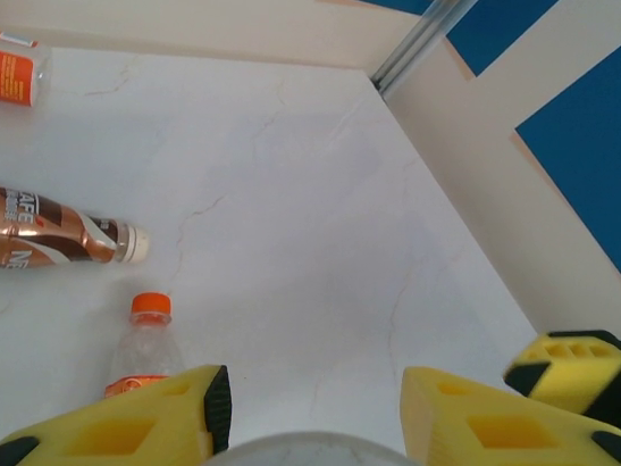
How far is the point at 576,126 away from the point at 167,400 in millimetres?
740

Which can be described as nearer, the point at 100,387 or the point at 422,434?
the point at 422,434

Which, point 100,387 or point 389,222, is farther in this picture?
point 389,222

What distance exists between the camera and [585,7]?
622mm

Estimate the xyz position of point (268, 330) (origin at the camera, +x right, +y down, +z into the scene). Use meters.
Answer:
(-0.041, 0.094, 0.436)

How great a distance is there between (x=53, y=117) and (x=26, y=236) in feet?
0.557

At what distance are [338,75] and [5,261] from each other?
59.6cm

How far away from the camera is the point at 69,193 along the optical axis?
1.297 ft

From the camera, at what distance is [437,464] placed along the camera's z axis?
0.069 m

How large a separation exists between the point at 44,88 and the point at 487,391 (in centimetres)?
49.0

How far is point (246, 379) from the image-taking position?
39.9 cm

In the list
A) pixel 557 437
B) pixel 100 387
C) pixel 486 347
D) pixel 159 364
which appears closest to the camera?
pixel 557 437

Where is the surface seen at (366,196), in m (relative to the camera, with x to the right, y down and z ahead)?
(0.078, -0.052, 0.627)

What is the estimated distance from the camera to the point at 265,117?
59.6 cm

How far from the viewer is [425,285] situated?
0.597 metres

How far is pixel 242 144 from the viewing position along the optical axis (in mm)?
546

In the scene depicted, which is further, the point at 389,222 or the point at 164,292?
the point at 389,222

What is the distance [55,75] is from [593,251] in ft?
2.450

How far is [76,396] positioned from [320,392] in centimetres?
21.3

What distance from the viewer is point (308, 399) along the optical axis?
1.380 feet

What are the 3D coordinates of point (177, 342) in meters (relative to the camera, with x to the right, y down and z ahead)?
(-0.113, 0.093, 0.381)

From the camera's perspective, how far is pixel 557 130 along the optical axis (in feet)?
2.214

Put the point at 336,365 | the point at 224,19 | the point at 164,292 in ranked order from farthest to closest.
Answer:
the point at 224,19
the point at 336,365
the point at 164,292
